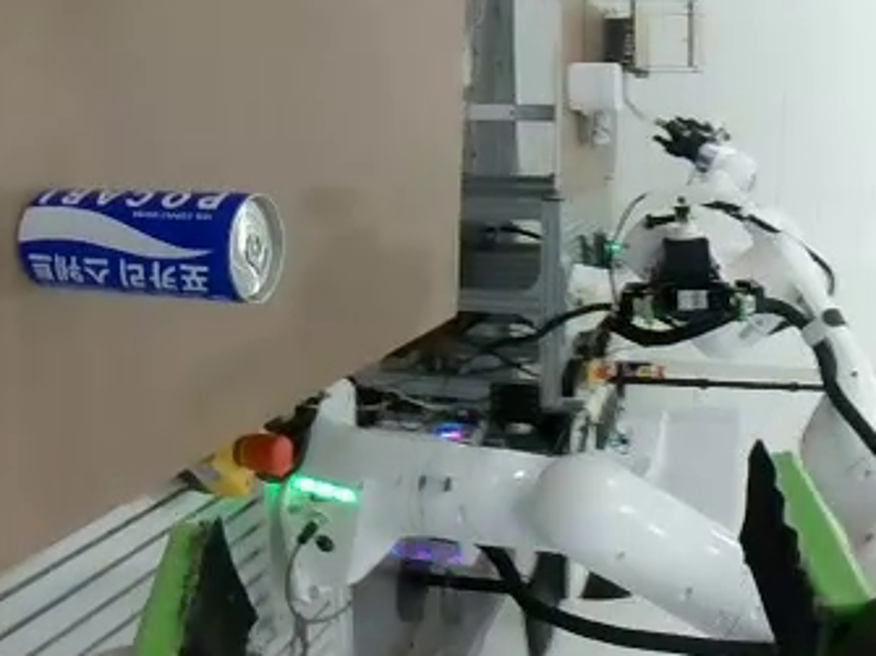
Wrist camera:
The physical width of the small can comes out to forty-nine millimetres.
